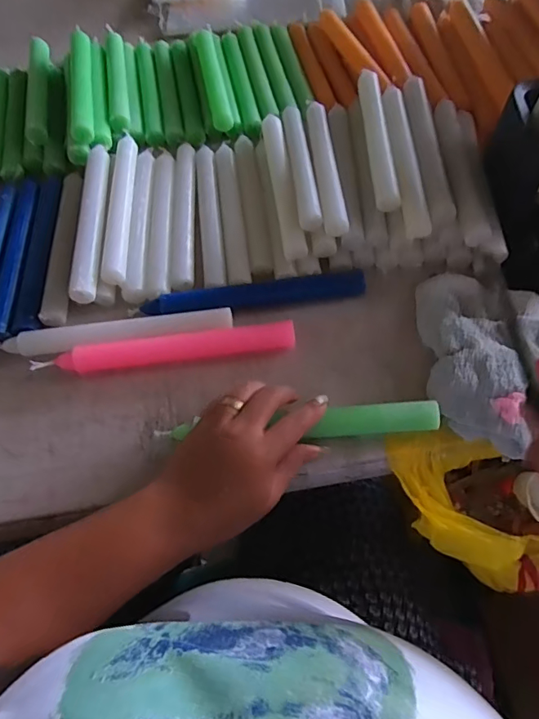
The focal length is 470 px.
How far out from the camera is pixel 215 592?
350 mm

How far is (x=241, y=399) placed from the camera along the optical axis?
34.4cm

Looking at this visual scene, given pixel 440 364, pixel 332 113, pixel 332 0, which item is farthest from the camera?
pixel 332 0

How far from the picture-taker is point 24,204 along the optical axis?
0.50 metres

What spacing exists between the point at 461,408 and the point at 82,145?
1.512 feet

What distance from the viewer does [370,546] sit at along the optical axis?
473mm

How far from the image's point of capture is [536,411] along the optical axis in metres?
0.29

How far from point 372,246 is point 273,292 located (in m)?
0.11

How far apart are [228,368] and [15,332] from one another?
0.635 ft

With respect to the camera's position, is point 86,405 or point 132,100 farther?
point 132,100

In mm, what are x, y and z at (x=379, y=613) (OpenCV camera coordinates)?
(99, 228, 423)

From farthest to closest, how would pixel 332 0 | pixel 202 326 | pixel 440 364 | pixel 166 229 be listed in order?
pixel 332 0 → pixel 166 229 → pixel 202 326 → pixel 440 364

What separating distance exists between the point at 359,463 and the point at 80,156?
0.43 metres

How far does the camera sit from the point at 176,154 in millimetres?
534

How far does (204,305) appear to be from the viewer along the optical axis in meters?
0.42

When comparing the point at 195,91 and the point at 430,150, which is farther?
the point at 195,91

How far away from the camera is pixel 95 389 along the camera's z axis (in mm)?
408

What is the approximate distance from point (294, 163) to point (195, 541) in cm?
36.7

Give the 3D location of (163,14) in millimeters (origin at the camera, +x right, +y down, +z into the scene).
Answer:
(-152, -495, 675)

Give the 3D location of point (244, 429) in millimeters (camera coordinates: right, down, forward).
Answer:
(-17, 48, 324)

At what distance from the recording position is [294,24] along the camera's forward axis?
0.64 meters

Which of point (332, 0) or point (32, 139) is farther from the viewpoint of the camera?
point (332, 0)

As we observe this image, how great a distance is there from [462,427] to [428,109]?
0.34 meters
